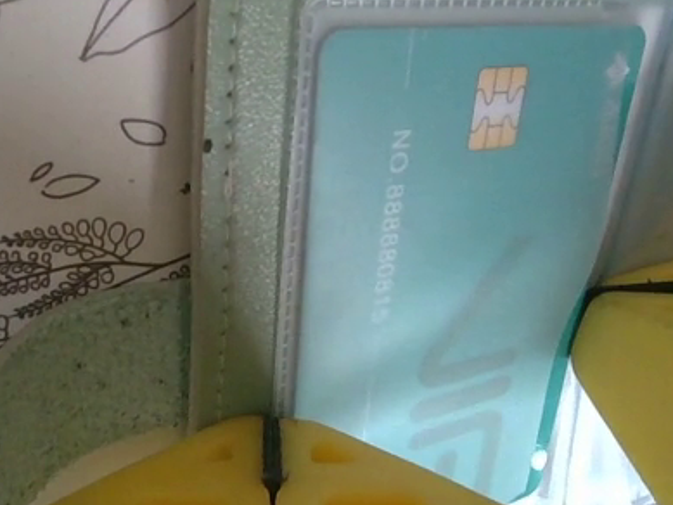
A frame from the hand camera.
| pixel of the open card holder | (237,137) |
